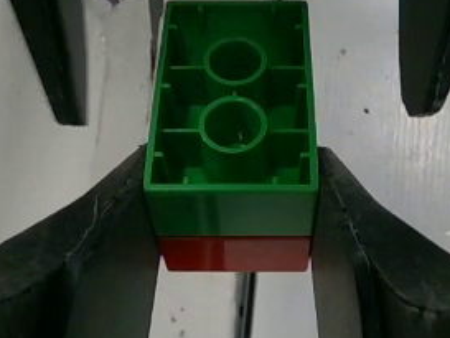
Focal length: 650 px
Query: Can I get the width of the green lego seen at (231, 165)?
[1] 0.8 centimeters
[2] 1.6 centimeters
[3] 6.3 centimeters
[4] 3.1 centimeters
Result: 4
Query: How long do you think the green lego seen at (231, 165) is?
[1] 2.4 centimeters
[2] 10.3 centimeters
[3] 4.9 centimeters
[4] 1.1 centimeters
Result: 3
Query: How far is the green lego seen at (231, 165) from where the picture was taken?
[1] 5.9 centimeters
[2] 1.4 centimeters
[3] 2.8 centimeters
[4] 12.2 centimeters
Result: 4
